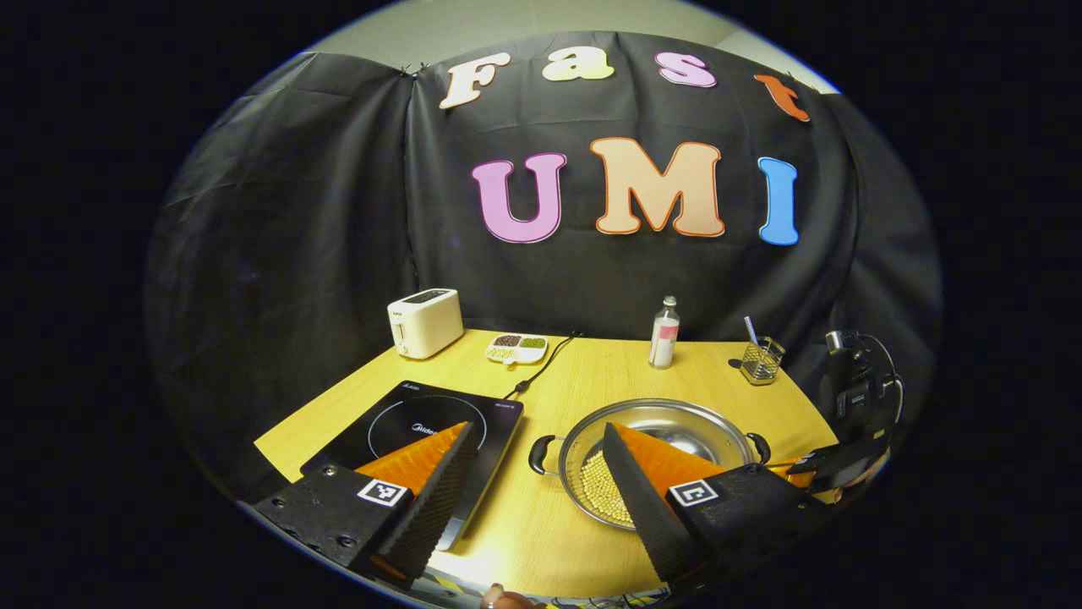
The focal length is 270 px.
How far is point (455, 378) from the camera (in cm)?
59.8
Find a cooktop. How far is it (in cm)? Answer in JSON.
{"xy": [422, 428], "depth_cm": 35.5}
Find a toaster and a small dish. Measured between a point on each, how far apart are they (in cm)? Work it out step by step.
Toaster: pixel (423, 321), depth ≈ 65.9 cm
Small dish: pixel (516, 347), depth ≈ 72.5 cm
Offset in the image plane ≈ 25.3 cm
Depth offset = 72.5 − 65.9 = 6.6 cm
Straight-line distance = √(offset in the image plane² + depth offset²) = √(25.3² + 6.6²) = 26.1 cm
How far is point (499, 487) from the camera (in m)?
0.300
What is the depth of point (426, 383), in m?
0.572
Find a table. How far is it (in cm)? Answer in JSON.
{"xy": [592, 371], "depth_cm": 61.8}
